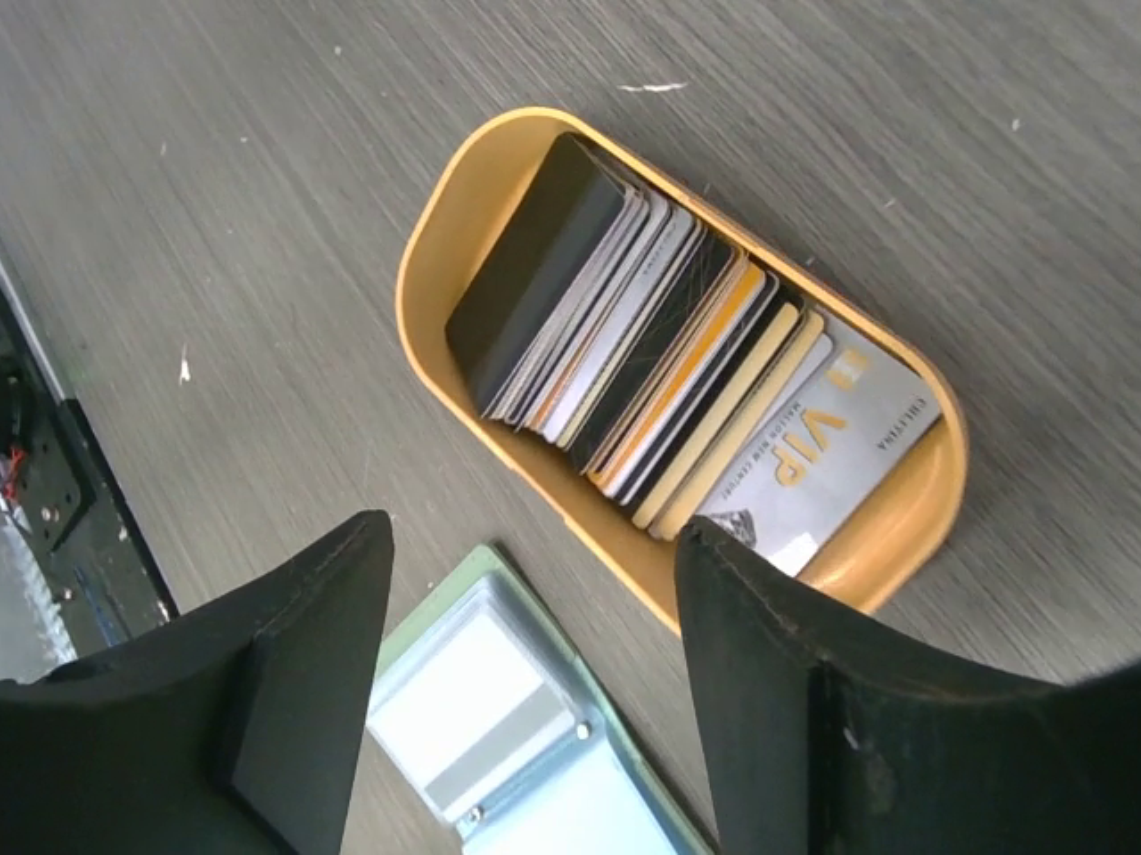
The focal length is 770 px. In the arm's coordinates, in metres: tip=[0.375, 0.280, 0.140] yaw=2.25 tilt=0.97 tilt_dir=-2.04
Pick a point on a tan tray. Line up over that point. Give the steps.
Tan tray: pixel (890, 535)
Spot straight below the gripper: (709, 488)
Gap right in the picture: about 0.052 m
Gap up in the picture: about -0.012 m
Picture right, in the arm's axes = (cos(yaw), sin(yaw)) = (cos(2.25), sin(2.25)) = (-0.628, 0.778)
Picture up, in the arm's axes = (-sin(yaw), cos(yaw)) = (-0.778, -0.628)
Move = gap right * picture right + gap up * picture up = 0.052 * (-0.628, 0.778) + (-0.012) * (-0.778, -0.628) = (-0.023, 0.048) m
New position = tip + move = (0.375, 0.280) + (-0.023, 0.048) = (0.352, 0.328) m
Distance to move = sqrt((-0.023)^2 + 0.048^2) = 0.053 m
Lined up to begin with (within 0.02 m)? 0.053 >= 0.02, so no
